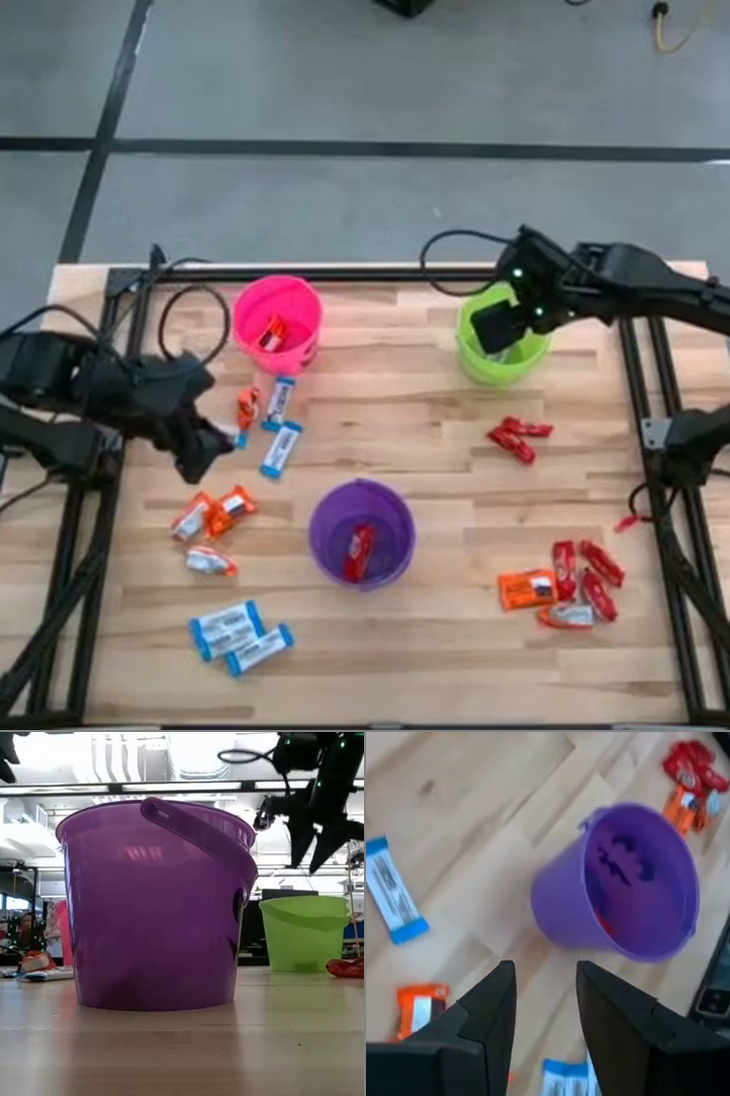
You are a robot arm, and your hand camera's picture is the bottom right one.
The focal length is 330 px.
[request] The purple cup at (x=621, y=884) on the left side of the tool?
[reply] No.
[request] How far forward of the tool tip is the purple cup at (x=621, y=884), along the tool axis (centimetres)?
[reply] 28.8 centimetres.
